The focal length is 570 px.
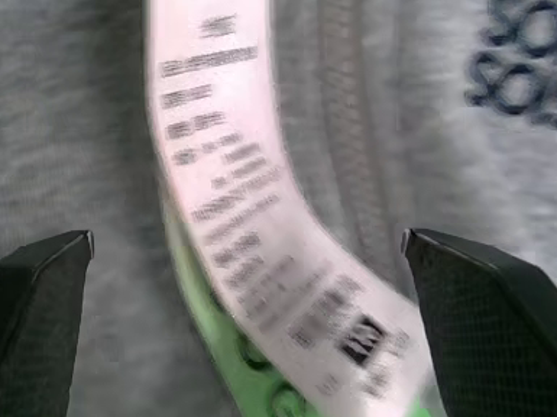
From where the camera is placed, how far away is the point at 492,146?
0.127 metres

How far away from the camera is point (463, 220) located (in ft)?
0.416

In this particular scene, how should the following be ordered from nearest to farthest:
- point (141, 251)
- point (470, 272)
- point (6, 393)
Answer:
point (6, 393) < point (470, 272) < point (141, 251)

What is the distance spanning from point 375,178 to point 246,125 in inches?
1.24

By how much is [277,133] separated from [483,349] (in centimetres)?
6.3

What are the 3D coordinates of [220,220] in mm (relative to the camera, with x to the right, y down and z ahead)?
(-11, 2, 109)

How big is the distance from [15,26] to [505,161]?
4.11 inches

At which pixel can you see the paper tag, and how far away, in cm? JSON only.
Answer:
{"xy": [255, 229], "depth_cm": 11.4}

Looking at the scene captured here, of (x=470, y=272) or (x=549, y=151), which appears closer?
(x=470, y=272)

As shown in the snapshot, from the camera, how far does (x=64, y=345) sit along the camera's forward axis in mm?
86

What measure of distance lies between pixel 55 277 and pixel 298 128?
0.225 ft

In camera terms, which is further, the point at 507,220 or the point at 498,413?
the point at 507,220

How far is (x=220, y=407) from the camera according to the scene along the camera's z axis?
0.391 feet

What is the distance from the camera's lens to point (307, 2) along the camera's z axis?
132mm

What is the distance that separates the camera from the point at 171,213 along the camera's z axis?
0.112 m

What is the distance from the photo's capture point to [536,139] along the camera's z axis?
0.425 ft

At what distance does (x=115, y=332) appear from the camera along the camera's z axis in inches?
4.47

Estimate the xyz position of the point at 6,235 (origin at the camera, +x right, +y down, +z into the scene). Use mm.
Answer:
(-52, 5, 104)
